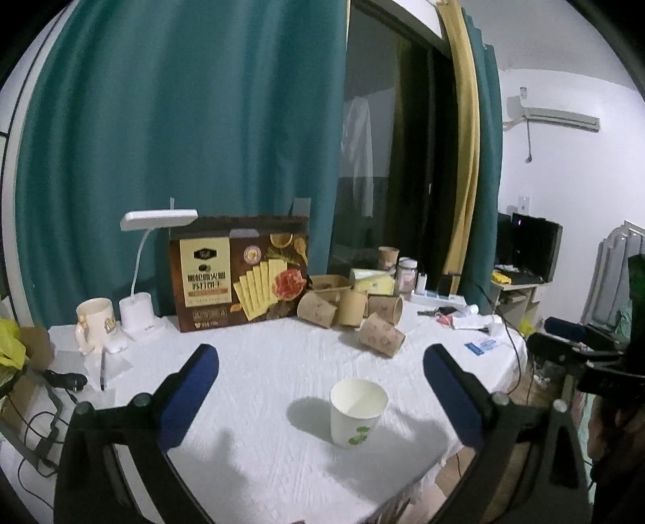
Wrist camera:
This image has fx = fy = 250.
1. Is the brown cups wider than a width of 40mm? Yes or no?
Yes
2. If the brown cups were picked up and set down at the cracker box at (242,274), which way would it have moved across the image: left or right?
Left
